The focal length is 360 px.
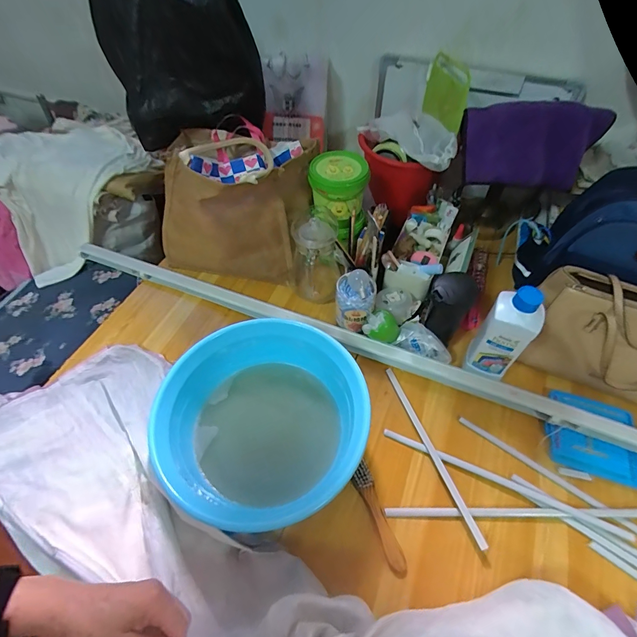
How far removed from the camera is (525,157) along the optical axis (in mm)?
770

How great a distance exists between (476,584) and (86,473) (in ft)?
2.13

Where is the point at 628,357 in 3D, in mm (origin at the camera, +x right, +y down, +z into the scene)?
(546, 69, 640)

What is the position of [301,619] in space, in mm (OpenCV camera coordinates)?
(-21, 381, 461)

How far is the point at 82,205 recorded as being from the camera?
3.322ft

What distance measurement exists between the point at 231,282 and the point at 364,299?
0.35 metres

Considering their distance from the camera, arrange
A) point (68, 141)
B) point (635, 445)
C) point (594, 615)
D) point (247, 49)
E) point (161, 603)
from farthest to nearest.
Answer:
point (68, 141) → point (247, 49) → point (635, 445) → point (594, 615) → point (161, 603)

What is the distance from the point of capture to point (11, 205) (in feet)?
3.31

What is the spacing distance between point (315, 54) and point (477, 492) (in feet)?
3.45

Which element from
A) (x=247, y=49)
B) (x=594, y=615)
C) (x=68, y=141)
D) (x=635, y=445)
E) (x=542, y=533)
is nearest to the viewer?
(x=594, y=615)

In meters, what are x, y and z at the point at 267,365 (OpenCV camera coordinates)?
(-0.104, 0.096, 0.746)

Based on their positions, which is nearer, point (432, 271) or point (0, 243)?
point (432, 271)

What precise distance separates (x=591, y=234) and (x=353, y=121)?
71.4cm

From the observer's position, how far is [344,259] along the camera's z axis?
0.75 metres

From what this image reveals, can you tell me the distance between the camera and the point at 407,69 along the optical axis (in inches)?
36.71

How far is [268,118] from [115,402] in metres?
0.81

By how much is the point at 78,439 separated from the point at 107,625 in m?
0.38

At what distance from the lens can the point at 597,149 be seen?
91.1 cm

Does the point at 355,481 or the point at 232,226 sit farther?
the point at 232,226

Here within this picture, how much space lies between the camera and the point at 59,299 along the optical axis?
0.97 meters

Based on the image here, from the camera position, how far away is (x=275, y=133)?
1.04 meters

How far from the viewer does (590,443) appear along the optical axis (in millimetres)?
666

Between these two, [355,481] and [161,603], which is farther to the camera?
[355,481]
